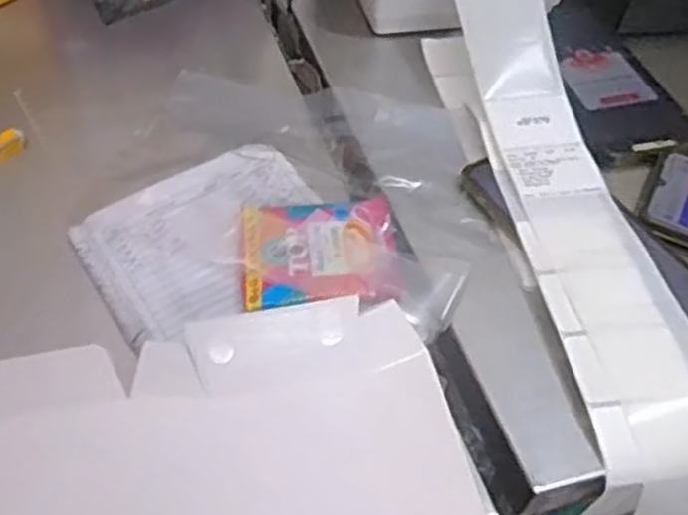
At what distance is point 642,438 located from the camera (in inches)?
17.73

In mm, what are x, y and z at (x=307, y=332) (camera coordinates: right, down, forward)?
(-23, 44, 463)

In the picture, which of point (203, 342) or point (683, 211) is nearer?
point (203, 342)

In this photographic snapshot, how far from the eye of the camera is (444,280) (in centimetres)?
49.0

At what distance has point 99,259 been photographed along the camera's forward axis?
516 mm

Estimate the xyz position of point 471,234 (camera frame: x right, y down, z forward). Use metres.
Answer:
(0.083, -0.017, 0.527)

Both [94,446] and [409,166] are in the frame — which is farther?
[409,166]

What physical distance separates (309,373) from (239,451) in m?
0.06

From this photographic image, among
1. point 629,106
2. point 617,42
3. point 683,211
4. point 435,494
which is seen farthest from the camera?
point 617,42

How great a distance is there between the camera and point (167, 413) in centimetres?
44.0

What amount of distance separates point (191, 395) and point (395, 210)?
19.1 centimetres

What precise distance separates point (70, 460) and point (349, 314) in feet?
0.60

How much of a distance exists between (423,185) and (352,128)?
0.08m

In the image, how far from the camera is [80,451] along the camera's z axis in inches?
16.85

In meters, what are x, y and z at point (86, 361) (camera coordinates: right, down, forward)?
(-0.155, 0.063, 0.450)

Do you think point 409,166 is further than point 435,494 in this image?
Yes

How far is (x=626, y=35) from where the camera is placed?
0.68 m

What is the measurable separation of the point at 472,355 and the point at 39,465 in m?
0.26

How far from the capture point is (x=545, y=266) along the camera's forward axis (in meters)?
0.50

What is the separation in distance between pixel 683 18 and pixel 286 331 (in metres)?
0.46

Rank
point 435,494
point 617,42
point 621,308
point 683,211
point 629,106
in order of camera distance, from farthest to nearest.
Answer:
point 617,42 > point 629,106 > point 683,211 > point 621,308 > point 435,494

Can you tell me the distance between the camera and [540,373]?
472 millimetres

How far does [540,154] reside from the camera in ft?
1.81
